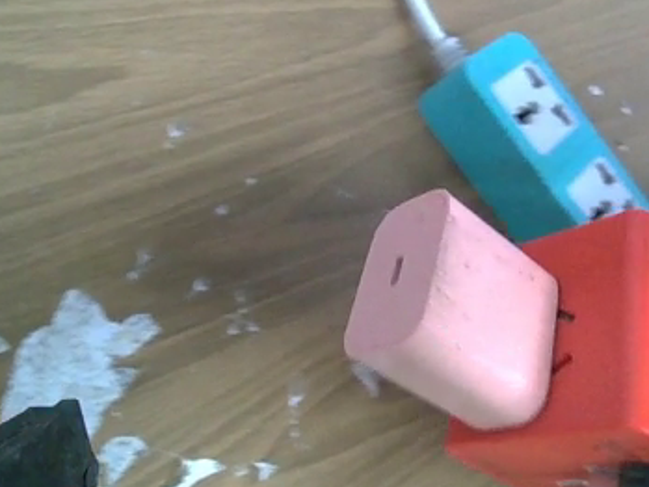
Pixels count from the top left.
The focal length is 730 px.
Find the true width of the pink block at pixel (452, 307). Around 5.0 centimetres
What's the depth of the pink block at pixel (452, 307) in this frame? Around 15.7 centimetres
